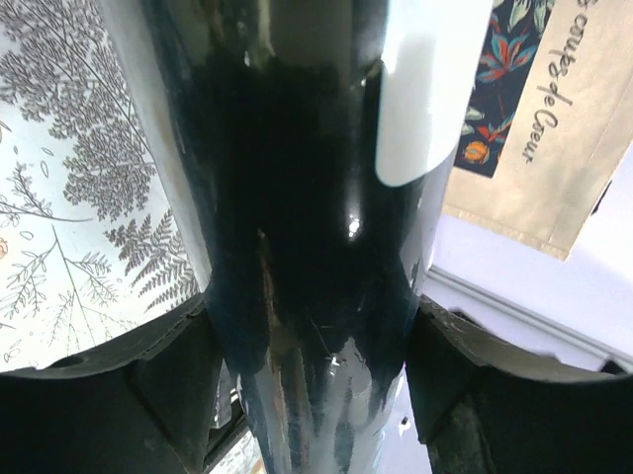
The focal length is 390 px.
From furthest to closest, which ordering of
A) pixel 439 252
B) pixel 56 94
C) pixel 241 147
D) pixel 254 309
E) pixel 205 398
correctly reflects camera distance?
pixel 439 252
pixel 56 94
pixel 205 398
pixel 254 309
pixel 241 147

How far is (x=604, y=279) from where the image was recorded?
29.90 inches

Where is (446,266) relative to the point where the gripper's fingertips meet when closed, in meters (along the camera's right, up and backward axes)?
(0.359, -0.052, -0.921)

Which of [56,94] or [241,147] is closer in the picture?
[241,147]

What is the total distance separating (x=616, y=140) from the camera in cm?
34.5

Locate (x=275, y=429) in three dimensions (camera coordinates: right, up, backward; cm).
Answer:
(-1.4, -6.2, -12.5)

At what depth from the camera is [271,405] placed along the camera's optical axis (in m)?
0.115

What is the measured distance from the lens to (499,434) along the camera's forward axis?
0.065m

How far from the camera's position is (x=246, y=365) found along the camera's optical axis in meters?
0.107

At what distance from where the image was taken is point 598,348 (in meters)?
0.905

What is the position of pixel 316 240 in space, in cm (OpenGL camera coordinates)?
(0.0, 0.0, -7.4)

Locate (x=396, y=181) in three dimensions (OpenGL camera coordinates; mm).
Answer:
(14, 11, -71)

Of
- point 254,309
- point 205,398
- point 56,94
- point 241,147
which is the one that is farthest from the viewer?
point 56,94

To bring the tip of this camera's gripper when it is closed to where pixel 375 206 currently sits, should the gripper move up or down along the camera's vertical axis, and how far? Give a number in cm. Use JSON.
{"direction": "up", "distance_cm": 2.6}

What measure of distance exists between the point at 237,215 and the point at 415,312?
6.3 cm

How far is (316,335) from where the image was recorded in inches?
3.59

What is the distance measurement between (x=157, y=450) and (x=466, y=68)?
95 mm

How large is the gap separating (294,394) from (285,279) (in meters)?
0.045

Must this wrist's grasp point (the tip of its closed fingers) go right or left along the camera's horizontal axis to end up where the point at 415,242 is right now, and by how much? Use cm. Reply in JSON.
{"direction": "right", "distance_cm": 2.4}

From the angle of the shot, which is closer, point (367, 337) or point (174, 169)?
point (174, 169)

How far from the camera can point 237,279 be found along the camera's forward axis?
0.274ft

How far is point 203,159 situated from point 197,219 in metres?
0.016

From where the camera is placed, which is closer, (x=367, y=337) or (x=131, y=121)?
(x=367, y=337)

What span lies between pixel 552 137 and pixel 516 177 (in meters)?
0.052

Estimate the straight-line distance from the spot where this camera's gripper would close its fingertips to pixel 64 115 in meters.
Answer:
0.168

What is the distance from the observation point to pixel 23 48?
17.9 centimetres

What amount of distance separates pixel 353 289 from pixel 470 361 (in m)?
0.028
